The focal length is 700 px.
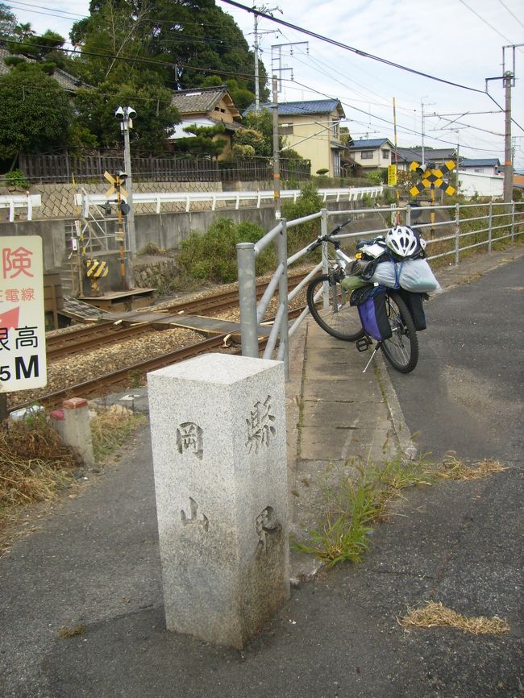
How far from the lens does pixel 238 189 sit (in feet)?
115

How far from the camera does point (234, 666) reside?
246cm

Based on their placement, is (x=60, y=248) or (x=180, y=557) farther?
(x=60, y=248)

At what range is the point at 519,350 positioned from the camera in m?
6.67

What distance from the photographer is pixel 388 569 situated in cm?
306

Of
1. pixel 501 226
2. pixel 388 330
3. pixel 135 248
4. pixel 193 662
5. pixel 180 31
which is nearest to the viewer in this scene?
pixel 193 662

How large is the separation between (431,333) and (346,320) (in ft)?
3.14

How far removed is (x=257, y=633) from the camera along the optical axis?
263cm

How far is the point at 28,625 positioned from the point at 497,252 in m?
14.7

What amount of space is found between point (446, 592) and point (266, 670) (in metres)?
0.87

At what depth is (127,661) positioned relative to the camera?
100.0 inches

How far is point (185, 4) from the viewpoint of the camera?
4806 centimetres

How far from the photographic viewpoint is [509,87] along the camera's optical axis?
25.3 m

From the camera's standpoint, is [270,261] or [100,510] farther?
[270,261]

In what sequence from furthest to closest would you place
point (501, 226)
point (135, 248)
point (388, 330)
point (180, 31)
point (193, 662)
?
point (180, 31)
point (135, 248)
point (501, 226)
point (388, 330)
point (193, 662)

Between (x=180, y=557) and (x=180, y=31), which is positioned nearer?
(x=180, y=557)

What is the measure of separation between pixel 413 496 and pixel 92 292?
14410mm

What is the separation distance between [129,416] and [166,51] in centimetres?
4629

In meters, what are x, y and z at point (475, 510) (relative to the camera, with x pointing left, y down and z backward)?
(-1.08, 0.82, -3.54)

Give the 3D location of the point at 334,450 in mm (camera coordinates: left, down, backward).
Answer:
(-451, 632, -4359)

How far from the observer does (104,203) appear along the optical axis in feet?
65.8

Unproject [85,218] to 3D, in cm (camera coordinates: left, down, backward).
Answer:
(470, -346, -1855)

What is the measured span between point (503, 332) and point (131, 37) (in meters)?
38.5
